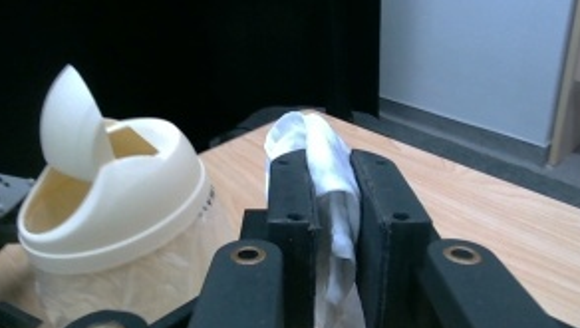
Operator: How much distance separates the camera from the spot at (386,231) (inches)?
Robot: Estimated at 3.0 in.
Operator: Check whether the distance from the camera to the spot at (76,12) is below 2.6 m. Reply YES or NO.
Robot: YES
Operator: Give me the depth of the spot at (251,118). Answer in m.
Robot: It's roughly 1.743 m from the lens.
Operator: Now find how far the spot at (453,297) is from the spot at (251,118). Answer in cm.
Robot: About 170.4 cm.
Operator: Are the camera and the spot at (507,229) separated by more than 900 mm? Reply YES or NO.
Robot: NO
